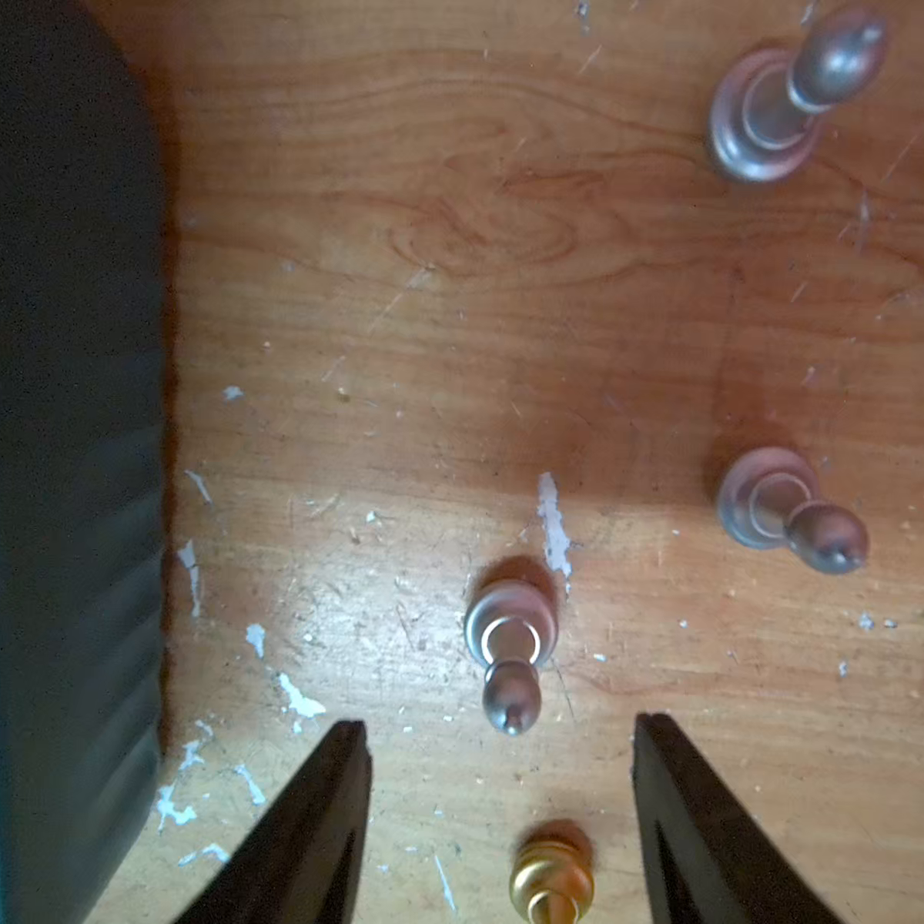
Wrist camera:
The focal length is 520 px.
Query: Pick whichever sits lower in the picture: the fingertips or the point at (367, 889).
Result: The point at (367, 889).
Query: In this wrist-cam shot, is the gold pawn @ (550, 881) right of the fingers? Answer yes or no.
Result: Yes.
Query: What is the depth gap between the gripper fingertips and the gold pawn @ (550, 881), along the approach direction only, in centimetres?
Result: 2.3 centimetres.
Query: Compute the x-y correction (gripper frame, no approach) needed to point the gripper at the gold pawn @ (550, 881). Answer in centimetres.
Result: 1.4 centimetres to the right, 9.0 centimetres down.
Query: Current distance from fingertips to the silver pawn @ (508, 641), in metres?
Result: 0.037 metres.
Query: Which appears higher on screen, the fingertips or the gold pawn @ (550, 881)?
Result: The fingertips.
